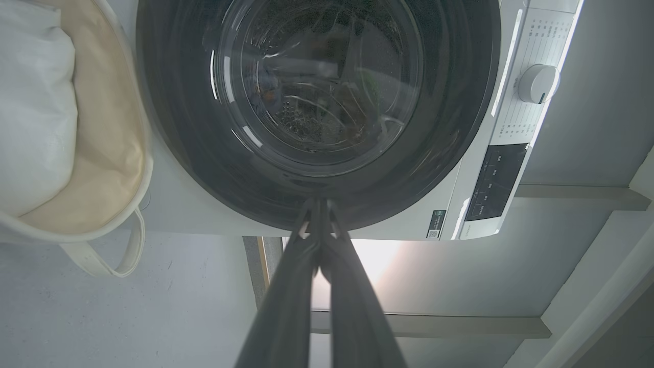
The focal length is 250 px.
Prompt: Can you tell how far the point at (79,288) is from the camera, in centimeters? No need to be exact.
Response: The depth is 49 centimeters.

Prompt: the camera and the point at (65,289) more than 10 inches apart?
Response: Yes.

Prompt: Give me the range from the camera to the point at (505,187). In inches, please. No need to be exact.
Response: It's roughly 17 inches from the lens.

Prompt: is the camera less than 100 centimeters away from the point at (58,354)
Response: Yes.

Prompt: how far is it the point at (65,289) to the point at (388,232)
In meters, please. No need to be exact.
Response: Looks like 0.63 meters.

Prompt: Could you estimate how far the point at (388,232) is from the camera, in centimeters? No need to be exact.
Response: I'd estimate 45 centimeters.

